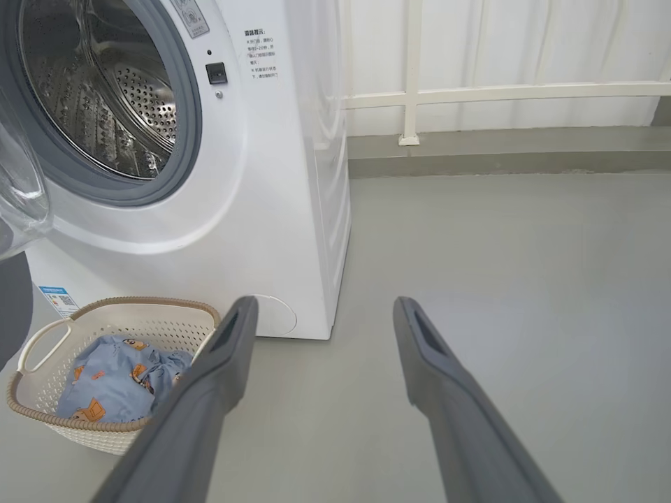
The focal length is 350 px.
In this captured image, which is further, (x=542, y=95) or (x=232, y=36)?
(x=542, y=95)

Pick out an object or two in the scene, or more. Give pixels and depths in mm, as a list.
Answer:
- basket (147, 302): 588 mm
- clothes (112, 381): 484 mm

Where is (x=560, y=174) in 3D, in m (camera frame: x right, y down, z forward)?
(0.692, -0.239, 1.116)

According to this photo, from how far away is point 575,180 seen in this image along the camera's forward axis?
1.07 meters

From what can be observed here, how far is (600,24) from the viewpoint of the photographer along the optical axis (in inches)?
38.26

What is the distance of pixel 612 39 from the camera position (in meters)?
0.96

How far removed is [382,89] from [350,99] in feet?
0.36

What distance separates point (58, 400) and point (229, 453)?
0.939 ft

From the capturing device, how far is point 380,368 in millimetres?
587

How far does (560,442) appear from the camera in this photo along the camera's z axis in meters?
0.48

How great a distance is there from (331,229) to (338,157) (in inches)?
5.93

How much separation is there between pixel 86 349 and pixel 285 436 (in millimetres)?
366

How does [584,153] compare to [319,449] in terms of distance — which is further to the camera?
[584,153]

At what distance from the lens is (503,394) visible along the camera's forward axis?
0.54m

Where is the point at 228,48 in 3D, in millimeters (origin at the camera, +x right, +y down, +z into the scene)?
(-115, -217, 363)

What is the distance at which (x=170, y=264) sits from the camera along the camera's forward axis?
1.812 feet

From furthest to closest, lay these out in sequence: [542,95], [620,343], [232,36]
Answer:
1. [542,95]
2. [620,343]
3. [232,36]

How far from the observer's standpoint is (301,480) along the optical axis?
0.46m
